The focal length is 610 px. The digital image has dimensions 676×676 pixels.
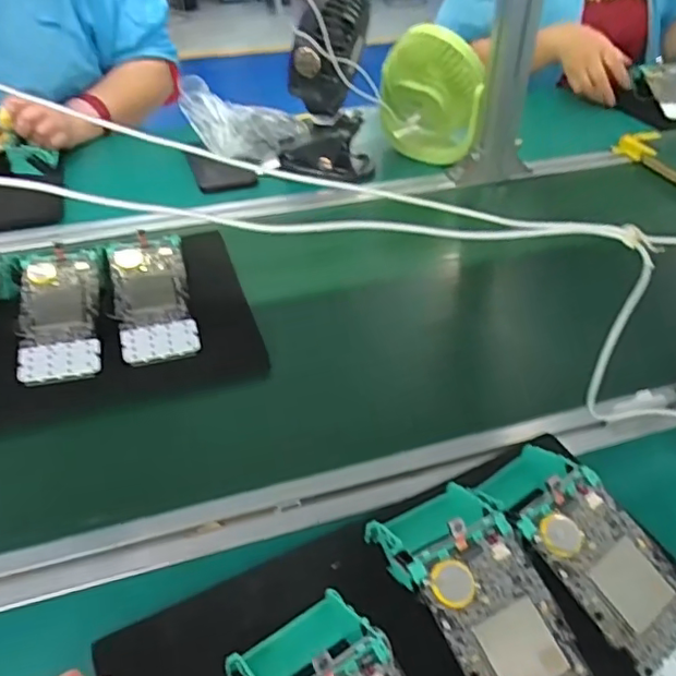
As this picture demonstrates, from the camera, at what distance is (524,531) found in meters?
0.362

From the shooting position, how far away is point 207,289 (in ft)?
1.999

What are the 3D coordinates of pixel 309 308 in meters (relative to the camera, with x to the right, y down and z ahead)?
(-0.034, -0.036, 0.723)

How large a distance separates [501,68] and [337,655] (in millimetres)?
713

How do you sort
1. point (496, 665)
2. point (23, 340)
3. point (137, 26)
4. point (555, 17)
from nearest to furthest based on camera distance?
1. point (496, 665)
2. point (23, 340)
3. point (137, 26)
4. point (555, 17)

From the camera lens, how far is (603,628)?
0.343 metres

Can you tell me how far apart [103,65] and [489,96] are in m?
0.634

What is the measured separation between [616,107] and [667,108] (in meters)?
0.084

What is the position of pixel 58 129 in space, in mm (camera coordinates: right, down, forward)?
(-406, -303, 886)

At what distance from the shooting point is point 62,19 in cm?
92.7

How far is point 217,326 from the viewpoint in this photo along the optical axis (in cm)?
58.1

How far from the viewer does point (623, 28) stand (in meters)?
1.261

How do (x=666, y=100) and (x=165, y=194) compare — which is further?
(x=666, y=100)

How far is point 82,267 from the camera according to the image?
596 mm

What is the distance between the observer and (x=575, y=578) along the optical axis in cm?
35.3

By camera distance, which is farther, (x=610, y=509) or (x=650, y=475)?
(x=650, y=475)

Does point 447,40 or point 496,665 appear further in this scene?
point 447,40

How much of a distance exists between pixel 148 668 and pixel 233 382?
267 mm

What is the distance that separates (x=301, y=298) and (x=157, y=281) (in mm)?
191

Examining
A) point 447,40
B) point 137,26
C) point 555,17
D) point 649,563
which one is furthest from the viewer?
point 555,17

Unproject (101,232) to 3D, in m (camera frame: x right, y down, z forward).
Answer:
(-0.308, -0.137, 0.796)

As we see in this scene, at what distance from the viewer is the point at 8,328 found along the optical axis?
21.85 inches

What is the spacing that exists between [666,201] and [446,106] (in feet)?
1.104
